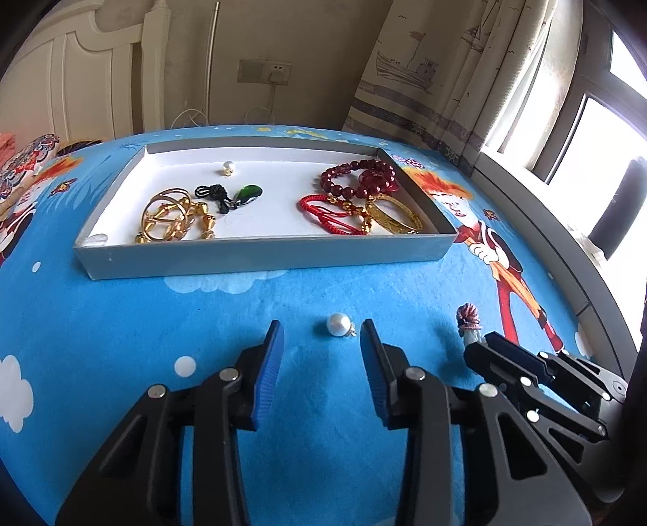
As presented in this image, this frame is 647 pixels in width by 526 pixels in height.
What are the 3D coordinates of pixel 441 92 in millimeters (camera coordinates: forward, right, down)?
(446, 291, -423)

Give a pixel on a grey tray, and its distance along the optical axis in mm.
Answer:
(259,257), 152 mm

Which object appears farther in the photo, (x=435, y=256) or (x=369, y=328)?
(x=435, y=256)

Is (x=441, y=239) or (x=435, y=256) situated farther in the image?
(x=435, y=256)

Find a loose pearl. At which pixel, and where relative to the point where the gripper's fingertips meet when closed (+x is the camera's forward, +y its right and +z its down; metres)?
(339, 325), offset (0.009, 0.010, -0.001)

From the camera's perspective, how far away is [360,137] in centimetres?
40.8

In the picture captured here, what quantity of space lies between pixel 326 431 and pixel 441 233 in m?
0.19

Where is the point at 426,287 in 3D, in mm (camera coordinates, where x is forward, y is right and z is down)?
(187, 84, 17)

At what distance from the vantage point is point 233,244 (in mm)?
137

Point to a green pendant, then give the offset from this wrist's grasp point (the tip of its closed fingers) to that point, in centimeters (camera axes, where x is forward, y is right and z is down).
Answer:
(249, 194), offset (7.7, -6.4, -9.8)

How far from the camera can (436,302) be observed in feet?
0.59

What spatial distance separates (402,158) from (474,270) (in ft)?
0.82

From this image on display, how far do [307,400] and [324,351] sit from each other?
3.1 centimetres

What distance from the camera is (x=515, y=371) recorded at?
0.324 ft

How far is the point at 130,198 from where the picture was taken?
180mm

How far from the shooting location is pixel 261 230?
0.19 meters

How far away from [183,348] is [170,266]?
0.05 m

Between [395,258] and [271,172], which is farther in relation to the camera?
[271,172]

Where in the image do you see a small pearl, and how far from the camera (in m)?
(229,167), 0.228 m

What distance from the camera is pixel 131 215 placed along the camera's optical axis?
0.17 meters

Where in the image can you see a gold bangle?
(394,219)

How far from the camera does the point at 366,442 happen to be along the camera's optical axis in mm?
105
